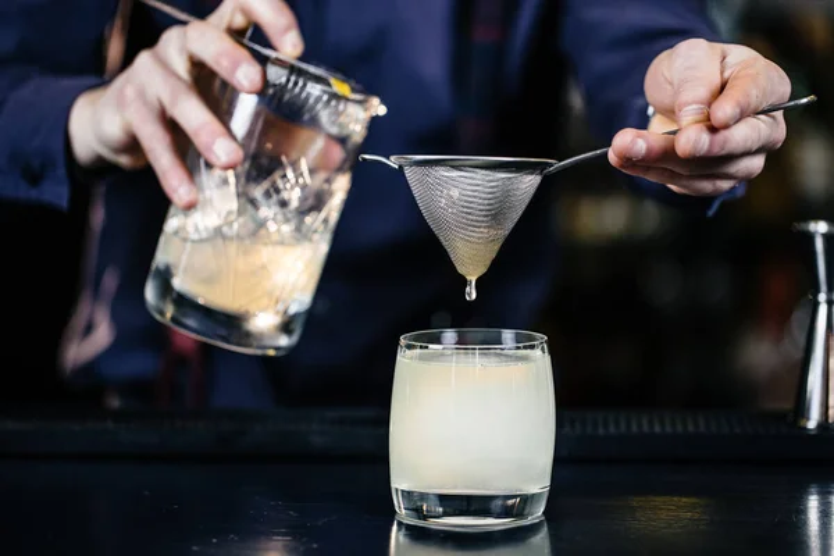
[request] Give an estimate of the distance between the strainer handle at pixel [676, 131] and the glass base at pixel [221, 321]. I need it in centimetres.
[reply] About 26.9 cm apart.
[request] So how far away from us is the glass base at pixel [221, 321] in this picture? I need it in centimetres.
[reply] The depth is 96.8 cm.
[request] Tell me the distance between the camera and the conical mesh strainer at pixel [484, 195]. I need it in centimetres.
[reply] It's about 85.7 cm away.
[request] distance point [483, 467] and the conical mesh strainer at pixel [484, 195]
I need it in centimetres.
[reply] The distance is about 13.6 cm.
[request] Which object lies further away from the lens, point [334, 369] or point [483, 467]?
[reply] Point [334, 369] is more distant.
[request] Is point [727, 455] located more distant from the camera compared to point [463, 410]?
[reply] Yes
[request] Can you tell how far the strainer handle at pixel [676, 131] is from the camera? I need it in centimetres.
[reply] The camera is 84.5 cm from the strainer handle at pixel [676, 131].
